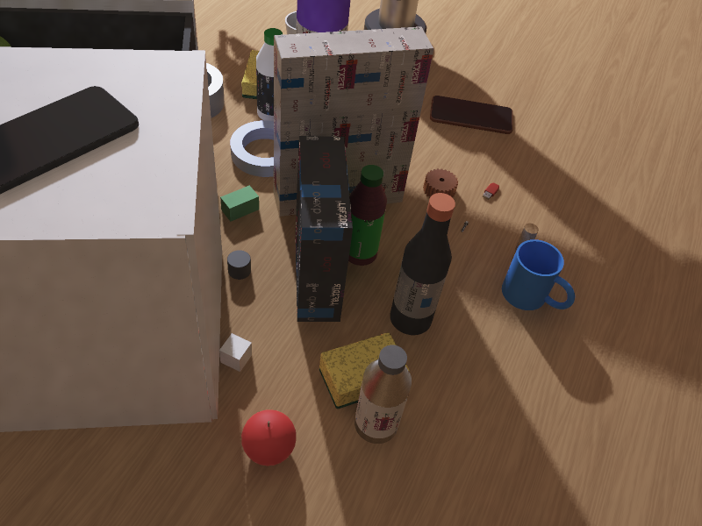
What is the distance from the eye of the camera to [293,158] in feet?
3.215

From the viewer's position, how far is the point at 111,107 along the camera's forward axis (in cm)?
66.5

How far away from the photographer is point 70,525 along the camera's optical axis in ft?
2.447

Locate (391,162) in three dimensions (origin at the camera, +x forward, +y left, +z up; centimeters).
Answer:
(103.5, -6.2, 15.2)

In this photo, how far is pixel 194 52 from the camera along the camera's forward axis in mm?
748

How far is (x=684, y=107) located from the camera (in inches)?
53.25

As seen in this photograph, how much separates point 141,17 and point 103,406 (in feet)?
1.555

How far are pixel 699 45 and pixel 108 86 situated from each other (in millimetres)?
1335

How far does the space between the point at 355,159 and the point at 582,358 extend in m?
0.428

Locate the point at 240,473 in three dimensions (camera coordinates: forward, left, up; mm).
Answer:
(800, 129, -247)

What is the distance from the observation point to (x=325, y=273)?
864 millimetres

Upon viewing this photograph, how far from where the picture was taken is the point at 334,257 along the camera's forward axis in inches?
33.11

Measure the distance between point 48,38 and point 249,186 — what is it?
13.51 inches

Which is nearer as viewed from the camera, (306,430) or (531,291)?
(306,430)

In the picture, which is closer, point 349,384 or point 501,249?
point 349,384

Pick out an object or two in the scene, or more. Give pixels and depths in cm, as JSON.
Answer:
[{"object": "cylinder", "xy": [239, 265], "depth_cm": 96.3}, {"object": "box", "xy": [349, 102], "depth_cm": 92.7}, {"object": "mug", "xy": [531, 284], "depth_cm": 94.8}, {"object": "cube", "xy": [235, 352], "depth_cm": 86.9}]

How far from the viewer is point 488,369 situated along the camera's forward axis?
922 millimetres

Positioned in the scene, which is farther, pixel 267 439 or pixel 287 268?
pixel 287 268
